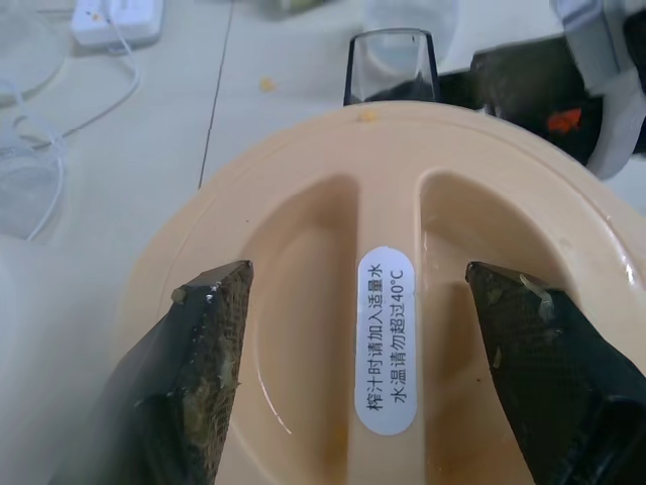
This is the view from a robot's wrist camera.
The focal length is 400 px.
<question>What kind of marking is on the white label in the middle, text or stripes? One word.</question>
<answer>Text</answer>
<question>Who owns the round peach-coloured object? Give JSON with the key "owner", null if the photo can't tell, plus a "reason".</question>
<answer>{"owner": null, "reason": "can't tell ownership from the photo"}</answer>
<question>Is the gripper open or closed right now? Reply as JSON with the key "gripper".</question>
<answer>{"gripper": "open"}</answer>
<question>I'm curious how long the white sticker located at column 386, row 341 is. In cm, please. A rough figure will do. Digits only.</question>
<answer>4</answer>
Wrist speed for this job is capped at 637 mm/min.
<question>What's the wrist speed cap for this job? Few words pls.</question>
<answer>637 mm/min</answer>
